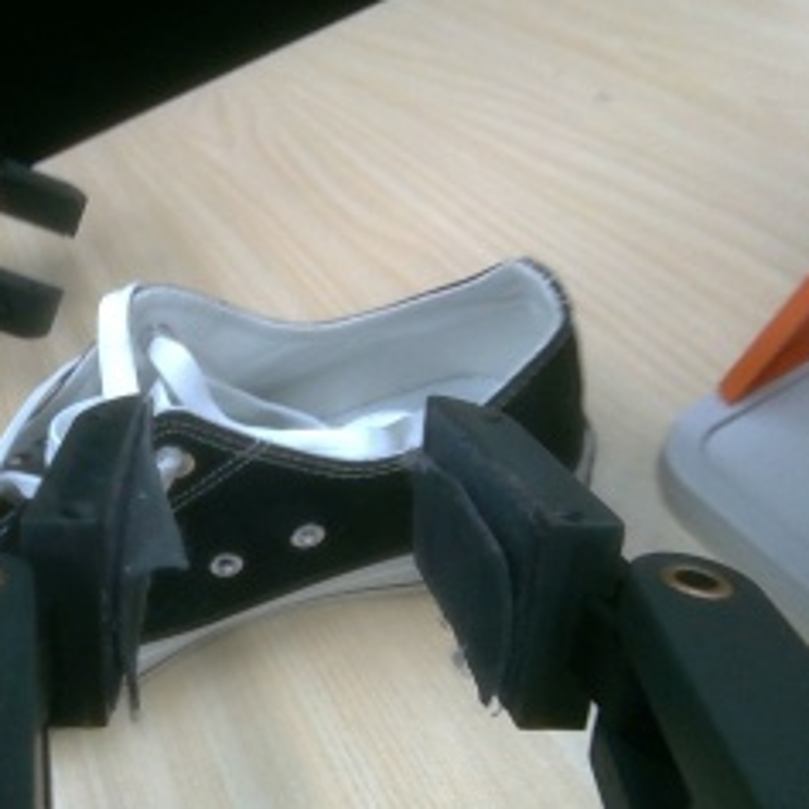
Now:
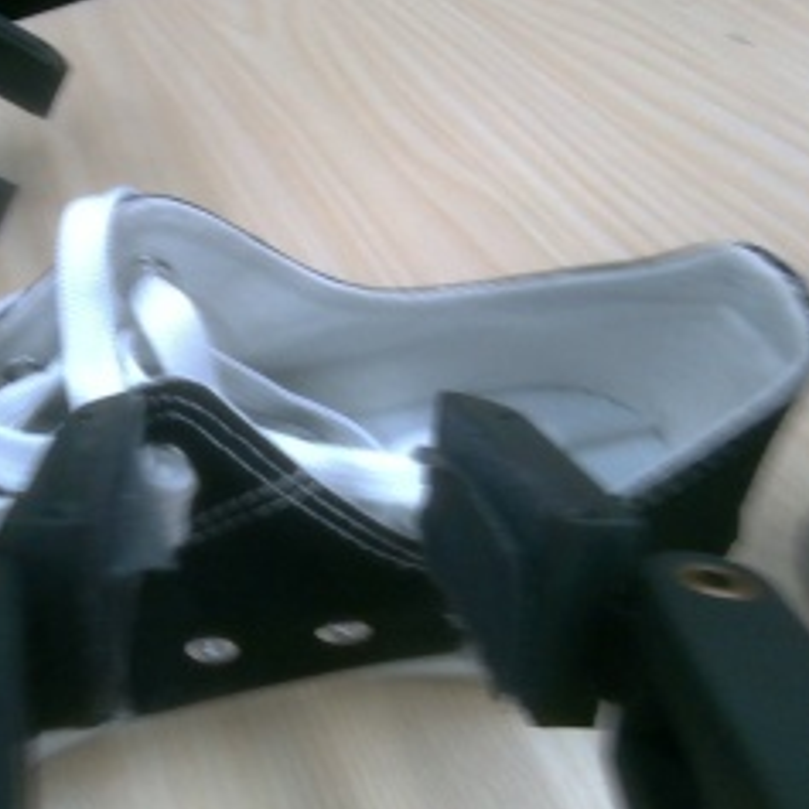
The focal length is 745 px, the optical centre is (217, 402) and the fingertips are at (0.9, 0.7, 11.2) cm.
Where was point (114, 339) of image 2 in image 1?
[140, 381]
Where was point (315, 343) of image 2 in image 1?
[278, 366]
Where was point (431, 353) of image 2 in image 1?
[363, 362]
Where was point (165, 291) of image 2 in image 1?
[170, 345]
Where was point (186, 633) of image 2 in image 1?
[208, 557]
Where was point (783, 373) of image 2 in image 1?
[551, 331]
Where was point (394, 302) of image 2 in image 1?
[321, 331]
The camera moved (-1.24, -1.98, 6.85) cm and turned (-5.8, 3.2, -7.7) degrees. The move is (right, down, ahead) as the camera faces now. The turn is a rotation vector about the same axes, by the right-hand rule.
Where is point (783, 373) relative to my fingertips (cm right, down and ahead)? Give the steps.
In image 1: (551, 331)
Lens distortion: small
Corrected for the turn = (551, 331) rotated by (5.8, -3.2, 7.7) degrees = (517, 299)
Disparity in x = 517 − 783 = -266 px
Pixels from centre = 517 − 217 = 300 px
Depth = (focal length × move right − pixels from centre × move ahead) ÷ disparity = (745 × (-1.24) − 300 × 6.85) ÷ (-266) = (-923.8 − 2055) ÷ (-266) = -2978.8 ÷ (-266) = 11.2 cm
Right of the camera = (x − centre x) × depth ÷ focal length = (783 − 217) × 11.2 ÷ 745 = 8.5 cm
Down from the camera = (y − centre y) × depth ÷ focal length = (373 − 402) × 11.2 ÷ 745 = -0.4 cm
From the fingertips = (right, down, depth) − fingertips = (8.5, -0.4, 11.2) − (0.9, 0.7, 11.2) = (7.6, -1.1, 0.0) cm
If I closed now, would that point be between the fingertips? no
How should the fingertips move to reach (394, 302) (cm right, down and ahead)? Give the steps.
In image 1: (321, 331)
Lens distortion: small
Corrected for the turn = (321, 331) rotated by (5.8, -3.2, 7.7) degrees = (294, 267)
Disparity in x = 294 − 394 = -100 px
Pixels from centre = 294 − 217 = 77 px
Depth = (focal length × move right − pixels from centre × move ahead) ÷ disparity = (745 × (-1.24) − 77 × 6.85) ÷ (-100) = (-923.8 − 527.45) ÷ (-100) = -1451.25 ÷ (-100) = 14.5 cm
Right of the camera = (x − centre x) × depth ÷ focal length = (394 − 217) × 14.5 ÷ 745 = 3.4 cm
Down from the camera = (y − centre y) × depth ÷ focal length = (302 − 402) × 14.5 ÷ 745 = -1.9 cm
From the fingertips = (right, down, depth) − fingertips = (3.4, -1.9, 14.5) − (0.9, 0.7, 11.2) = (2.5, -2.6, 3.3) cm
If I closed now, would that point be between the fingertips? no
